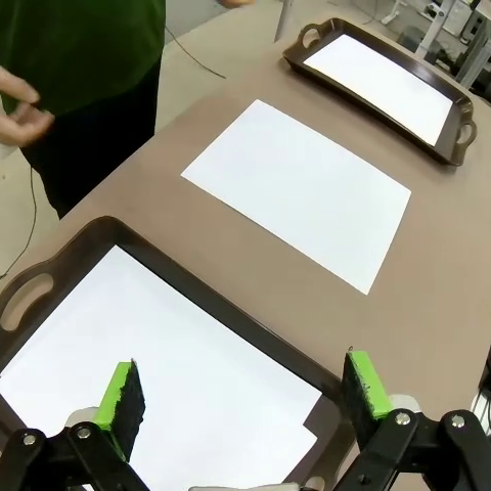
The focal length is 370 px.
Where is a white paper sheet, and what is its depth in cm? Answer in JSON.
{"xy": [285, 176], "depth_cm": 51.8}
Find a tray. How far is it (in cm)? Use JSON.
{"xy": [458, 135], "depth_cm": 62.3}
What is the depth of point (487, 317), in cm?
46.2
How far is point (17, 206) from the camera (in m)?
1.405
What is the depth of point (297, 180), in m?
0.518
